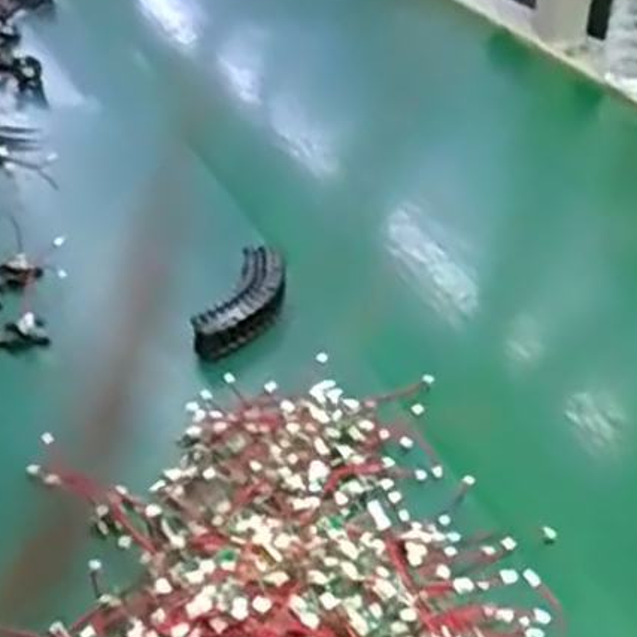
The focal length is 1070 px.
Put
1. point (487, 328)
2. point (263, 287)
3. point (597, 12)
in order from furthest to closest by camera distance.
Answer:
point (487, 328) → point (597, 12) → point (263, 287)

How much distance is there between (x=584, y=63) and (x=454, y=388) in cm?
47.4

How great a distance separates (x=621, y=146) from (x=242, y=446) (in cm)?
70.2

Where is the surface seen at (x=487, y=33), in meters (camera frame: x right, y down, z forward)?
(0.198, -0.334, 1.254)

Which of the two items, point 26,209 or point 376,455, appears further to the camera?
point 26,209

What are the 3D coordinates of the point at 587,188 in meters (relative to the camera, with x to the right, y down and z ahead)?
(0.285, -0.138, 1.139)

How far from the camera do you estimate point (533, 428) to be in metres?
1.270

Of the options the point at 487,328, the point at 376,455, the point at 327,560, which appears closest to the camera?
the point at 327,560

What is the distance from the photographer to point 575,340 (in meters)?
1.217

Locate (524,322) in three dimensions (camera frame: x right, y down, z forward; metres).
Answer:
(0.245, 0.005, 1.274)

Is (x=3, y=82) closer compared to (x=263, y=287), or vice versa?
(x=263, y=287)

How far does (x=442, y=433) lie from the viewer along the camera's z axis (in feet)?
4.425

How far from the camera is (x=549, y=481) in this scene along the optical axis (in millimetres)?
1254

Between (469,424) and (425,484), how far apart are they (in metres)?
0.827

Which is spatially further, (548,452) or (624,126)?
(548,452)

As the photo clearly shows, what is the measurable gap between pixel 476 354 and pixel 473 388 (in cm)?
4.3

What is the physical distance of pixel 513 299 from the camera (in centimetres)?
127.3

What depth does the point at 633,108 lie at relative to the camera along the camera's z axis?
1.039 meters

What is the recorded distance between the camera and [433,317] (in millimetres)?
1427

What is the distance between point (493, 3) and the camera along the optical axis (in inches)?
47.64

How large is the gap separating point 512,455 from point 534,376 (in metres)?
0.106

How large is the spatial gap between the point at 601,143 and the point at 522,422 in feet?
1.169

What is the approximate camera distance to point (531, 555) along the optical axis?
1.298 m
